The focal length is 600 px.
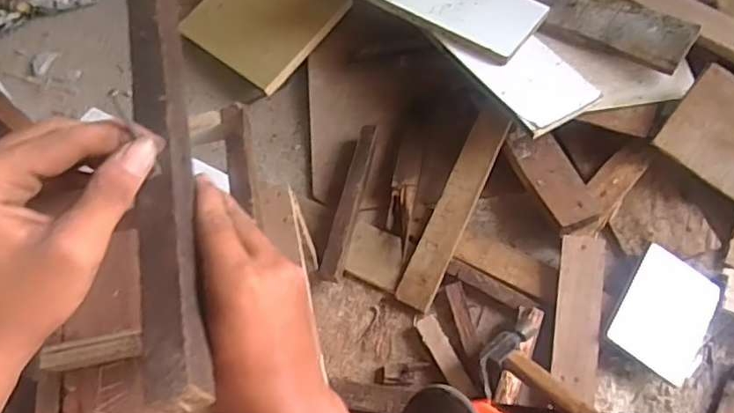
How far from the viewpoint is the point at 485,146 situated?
0.790 m

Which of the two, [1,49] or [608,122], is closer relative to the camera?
[608,122]

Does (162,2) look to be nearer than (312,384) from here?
No

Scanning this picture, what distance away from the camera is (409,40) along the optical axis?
876mm

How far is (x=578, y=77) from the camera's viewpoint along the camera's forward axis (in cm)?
77.7

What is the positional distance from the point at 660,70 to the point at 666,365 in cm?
37.6

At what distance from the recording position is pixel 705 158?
73.4 cm

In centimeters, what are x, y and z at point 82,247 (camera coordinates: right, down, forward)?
(-12.5, 1.8, 27.0)

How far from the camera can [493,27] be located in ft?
2.626

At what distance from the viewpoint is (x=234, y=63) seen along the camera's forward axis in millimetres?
919

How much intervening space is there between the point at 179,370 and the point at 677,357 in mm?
624

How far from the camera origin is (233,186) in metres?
0.582

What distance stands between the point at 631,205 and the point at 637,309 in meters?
0.143

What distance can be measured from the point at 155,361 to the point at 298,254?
1.005 ft

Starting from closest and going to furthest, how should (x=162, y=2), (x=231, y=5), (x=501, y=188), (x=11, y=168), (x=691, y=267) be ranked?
(x=11, y=168) → (x=162, y=2) → (x=691, y=267) → (x=501, y=188) → (x=231, y=5)

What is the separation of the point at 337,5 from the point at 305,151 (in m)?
0.245

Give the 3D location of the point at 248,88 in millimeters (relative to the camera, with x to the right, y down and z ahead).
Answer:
(-185, -186, 951)

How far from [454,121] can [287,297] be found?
57.3 centimetres

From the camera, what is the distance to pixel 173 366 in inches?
10.97

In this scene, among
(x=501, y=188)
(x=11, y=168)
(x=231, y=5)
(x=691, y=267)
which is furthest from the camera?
(x=231, y=5)

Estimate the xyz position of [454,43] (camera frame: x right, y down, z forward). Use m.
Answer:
(0.118, -0.219, 0.801)

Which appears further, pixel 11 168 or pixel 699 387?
pixel 699 387

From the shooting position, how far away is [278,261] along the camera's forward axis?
32.6 centimetres
